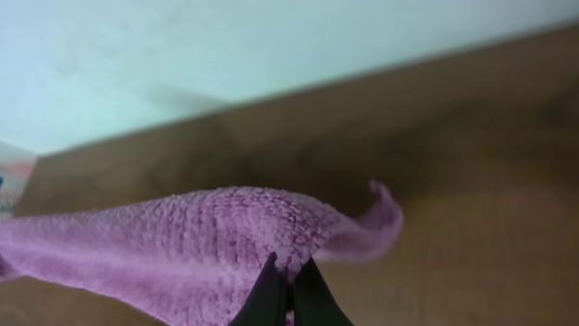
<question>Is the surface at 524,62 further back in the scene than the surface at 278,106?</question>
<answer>no</answer>
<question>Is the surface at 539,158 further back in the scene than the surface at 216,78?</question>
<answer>no</answer>
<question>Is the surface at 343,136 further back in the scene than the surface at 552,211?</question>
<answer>yes</answer>
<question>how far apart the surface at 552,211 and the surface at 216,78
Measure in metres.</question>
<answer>0.394m</answer>
